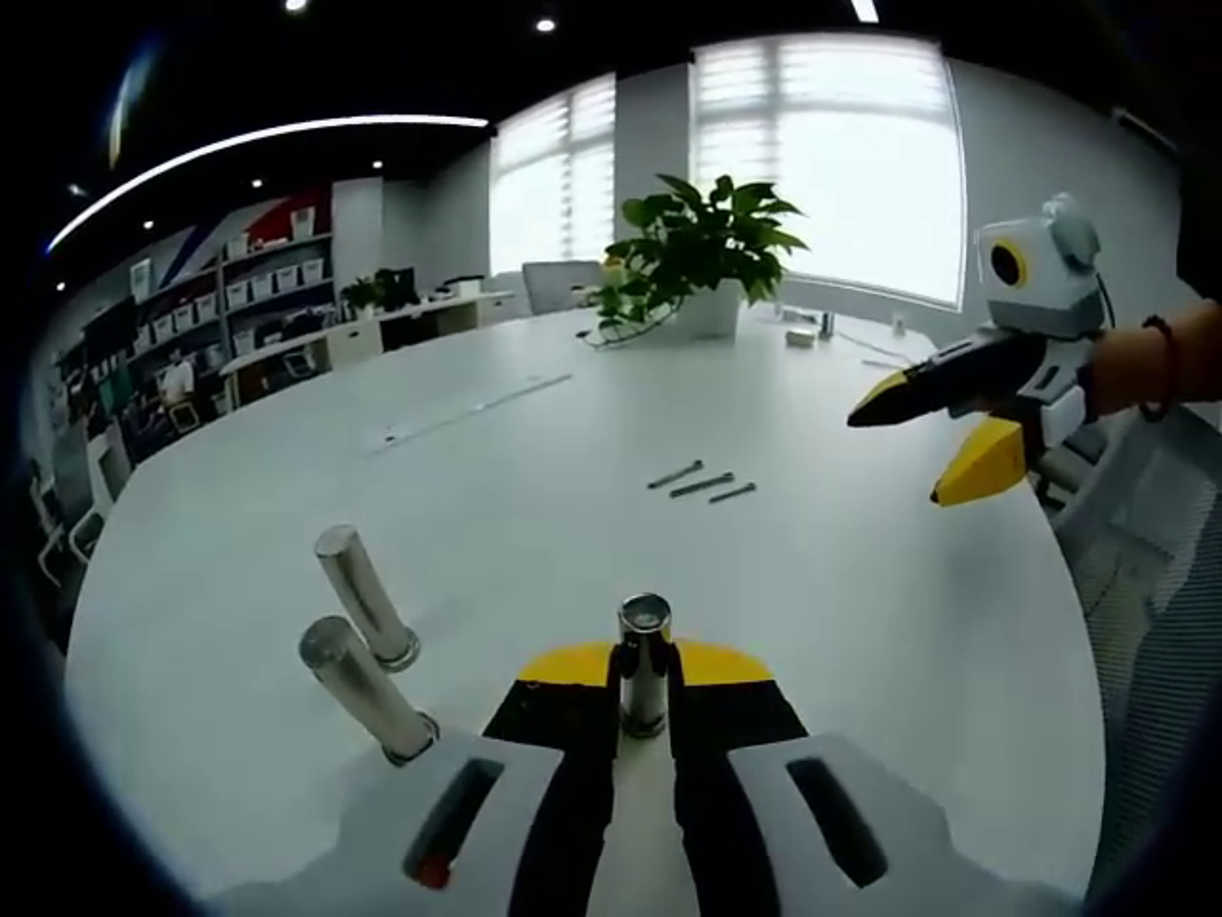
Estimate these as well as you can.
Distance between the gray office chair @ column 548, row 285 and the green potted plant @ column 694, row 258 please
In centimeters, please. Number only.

106.6

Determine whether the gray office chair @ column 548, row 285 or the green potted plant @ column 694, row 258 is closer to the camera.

green potted plant

